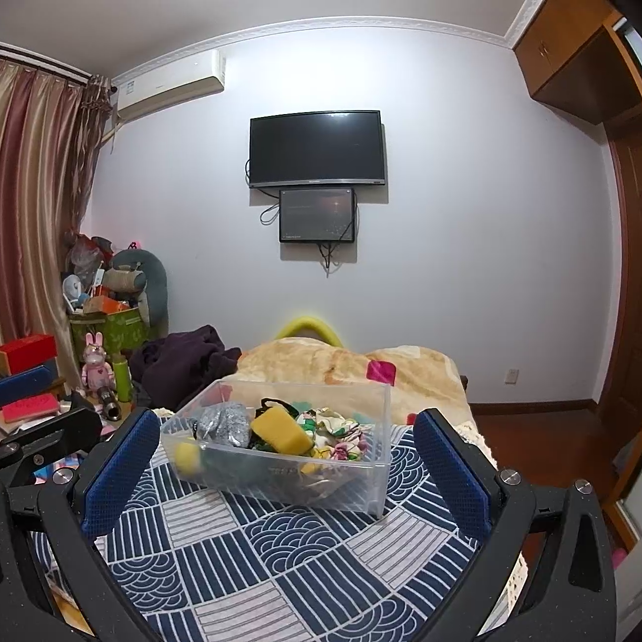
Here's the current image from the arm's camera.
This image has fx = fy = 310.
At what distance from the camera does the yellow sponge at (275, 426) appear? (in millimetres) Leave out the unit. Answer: 290
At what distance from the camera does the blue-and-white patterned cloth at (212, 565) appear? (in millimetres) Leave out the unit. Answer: 210
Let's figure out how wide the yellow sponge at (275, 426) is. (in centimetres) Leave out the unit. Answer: 3.3
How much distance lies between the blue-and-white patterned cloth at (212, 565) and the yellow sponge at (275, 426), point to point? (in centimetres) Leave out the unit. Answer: 15.3
